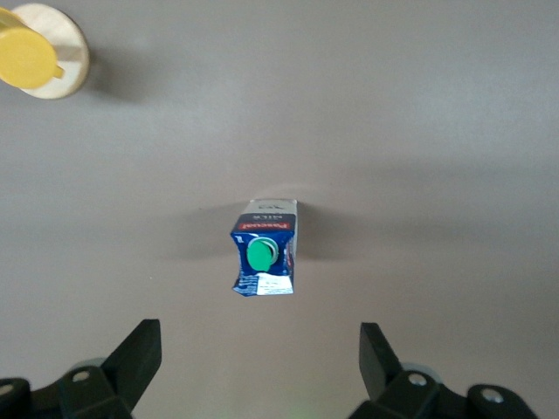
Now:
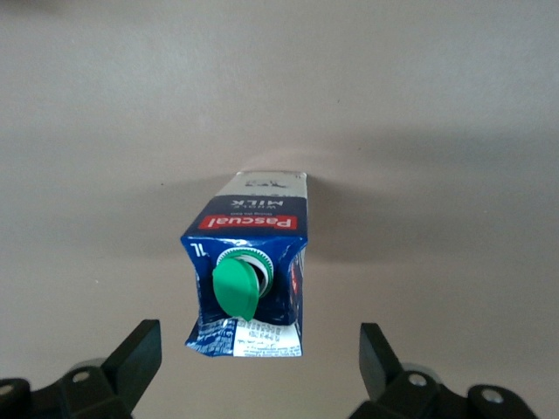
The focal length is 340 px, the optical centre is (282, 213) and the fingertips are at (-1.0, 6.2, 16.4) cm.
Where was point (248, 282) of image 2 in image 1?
[266, 253]
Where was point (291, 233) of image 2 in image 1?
[286, 230]
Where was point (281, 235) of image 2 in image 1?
[281, 231]
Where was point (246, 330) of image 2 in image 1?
[264, 281]
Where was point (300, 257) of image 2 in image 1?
[292, 243]
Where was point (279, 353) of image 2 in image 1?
[281, 291]
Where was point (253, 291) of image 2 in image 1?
[268, 258]
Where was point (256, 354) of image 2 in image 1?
[269, 293]
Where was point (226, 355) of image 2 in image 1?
[253, 295]
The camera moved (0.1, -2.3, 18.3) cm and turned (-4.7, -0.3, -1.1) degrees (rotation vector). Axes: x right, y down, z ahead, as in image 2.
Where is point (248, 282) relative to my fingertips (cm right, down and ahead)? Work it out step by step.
In image 1: (266, 253)
Lens distortion: small
With the camera's turn undone = (266, 253) rotated by (4.7, 0.3, 1.1) degrees = (267, 225)
Disparity in y = 225 - 282 = -57 px
Pixels from centre = 225 - 213 = 12 px
Depth = (focal length × move down - pixels from centre × move ahead) / disparity = (340 × (-2.3) - 12 × 18.3) / (-57) = (-782 - 219.6) / (-57) = -1001.6 / (-57) = 17.6 cm
Right of the camera = (x - centre x) × depth / focal length = (248 - 282) × 17.6 / 340 = -1.8 cm
Down from the camera = (y - centre y) × depth / focal length = (282 - 213) × 17.6 / 340 = 3.6 cm
From the fingertips = (right, down, depth) - fingertips = (-1.8, 3.6, 17.6) - (-1.0, 6.2, 16.4) = (-0.8, -2.6, 1.2) cm
Between the fingers? no
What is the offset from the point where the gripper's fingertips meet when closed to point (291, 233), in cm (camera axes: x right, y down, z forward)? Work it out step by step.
In image 1: (286, 230)
Lens distortion: small
With the camera's turn undone = (286, 230) rotated by (4.7, 0.3, 1.1) degrees = (288, 202)
Disparity in y = 202 - 233 = -31 px
Pixels from centre = 202 - 213 = -11 px
Depth = (focal length × move down - pixels from centre × move ahead) / disparity = (340 × (-2.3) - (-11) × 18.3) / (-31) = (-782 - (-201.3)) / (-31) = -580.7 / (-31) = 18.7 cm
Right of the camera = (x - centre x) × depth / focal length = (291 - 282) × 18.7 / 340 = 0.5 cm
Down from the camera = (y - centre y) × depth / focal length = (233 - 213) × 18.7 / 340 = 1.1 cm
From the fingertips = (right, down, depth) - fingertips = (0.5, 1.1, 18.7) - (-1.0, 6.2, 16.4) = (1.5, -5.1, 2.3) cm
Between the fingers? no
